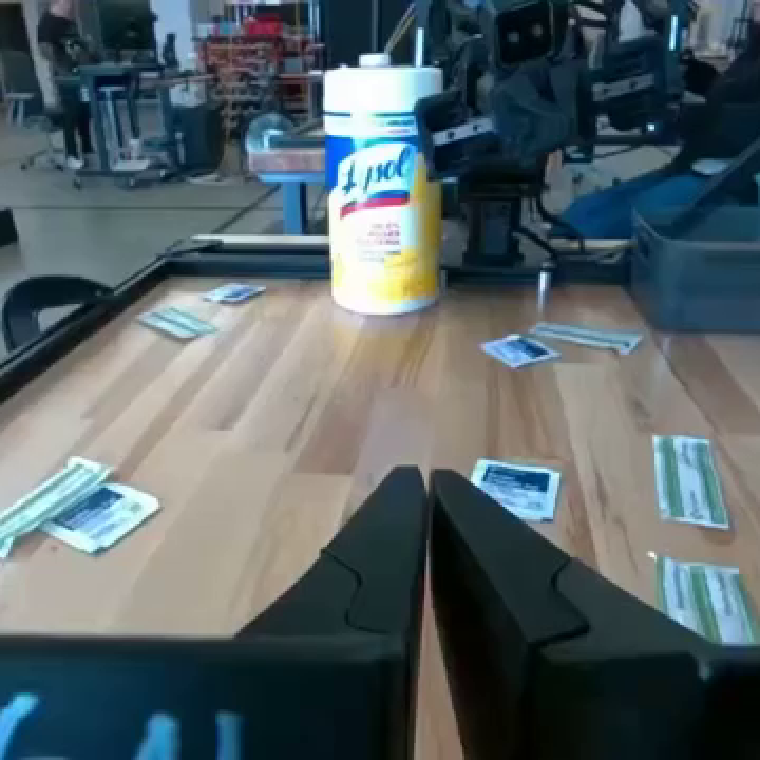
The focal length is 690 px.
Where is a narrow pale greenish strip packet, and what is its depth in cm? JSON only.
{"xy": [701, 598], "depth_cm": 31.3}
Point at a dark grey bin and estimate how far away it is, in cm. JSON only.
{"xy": [754, 271], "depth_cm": 55.3}
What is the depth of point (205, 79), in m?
4.599
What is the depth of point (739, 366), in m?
0.529
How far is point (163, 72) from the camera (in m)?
4.540
